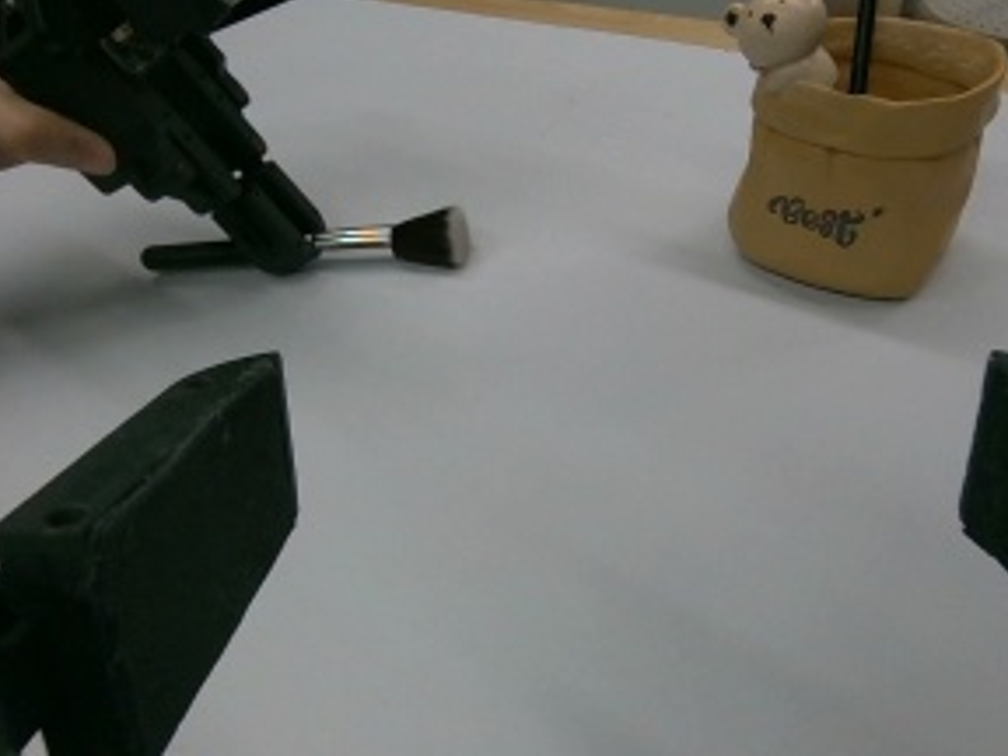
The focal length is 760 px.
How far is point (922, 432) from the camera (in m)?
0.23
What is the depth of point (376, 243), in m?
0.33
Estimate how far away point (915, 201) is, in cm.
24.4
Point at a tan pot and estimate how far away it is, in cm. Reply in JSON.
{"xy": [862, 162], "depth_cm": 24.0}
